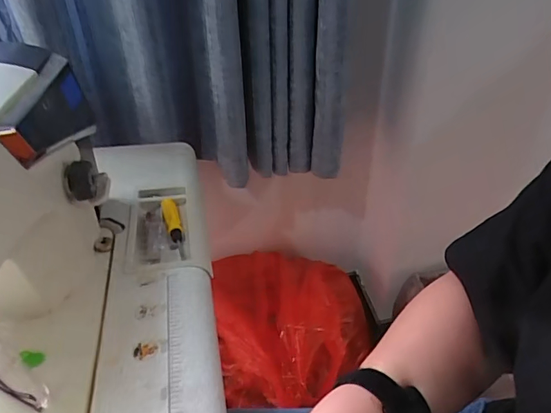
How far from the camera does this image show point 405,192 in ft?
4.089

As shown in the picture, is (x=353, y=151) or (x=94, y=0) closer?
(x=94, y=0)

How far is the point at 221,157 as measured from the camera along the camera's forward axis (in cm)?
93.5

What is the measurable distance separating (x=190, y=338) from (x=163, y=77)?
0.578 metres

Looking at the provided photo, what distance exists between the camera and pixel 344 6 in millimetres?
769

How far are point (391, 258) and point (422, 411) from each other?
3.567 ft

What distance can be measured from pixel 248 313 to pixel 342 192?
41.6 centimetres

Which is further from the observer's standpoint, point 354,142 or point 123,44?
point 354,142

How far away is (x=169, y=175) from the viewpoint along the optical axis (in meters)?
0.709

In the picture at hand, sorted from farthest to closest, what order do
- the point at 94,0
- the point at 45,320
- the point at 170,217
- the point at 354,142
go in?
the point at 354,142, the point at 94,0, the point at 170,217, the point at 45,320

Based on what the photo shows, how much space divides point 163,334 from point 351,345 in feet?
2.634

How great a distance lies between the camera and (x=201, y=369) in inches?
16.53

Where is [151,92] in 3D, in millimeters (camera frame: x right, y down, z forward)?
(-241, -222, 863)

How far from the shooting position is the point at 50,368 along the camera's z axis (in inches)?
16.48

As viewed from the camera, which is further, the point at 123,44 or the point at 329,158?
the point at 329,158

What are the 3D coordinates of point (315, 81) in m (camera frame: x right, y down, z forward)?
(0.081, -0.251, 0.874)

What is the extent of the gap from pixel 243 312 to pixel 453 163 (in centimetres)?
62.3

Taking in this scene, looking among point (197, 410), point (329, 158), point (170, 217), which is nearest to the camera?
point (197, 410)

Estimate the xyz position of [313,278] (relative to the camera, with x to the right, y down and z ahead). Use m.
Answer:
(0.105, 0.196, 1.189)

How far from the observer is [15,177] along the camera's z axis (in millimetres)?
380

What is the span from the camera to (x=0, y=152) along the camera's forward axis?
0.365 meters

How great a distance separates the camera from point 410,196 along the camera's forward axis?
125.7cm

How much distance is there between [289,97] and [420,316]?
637 mm
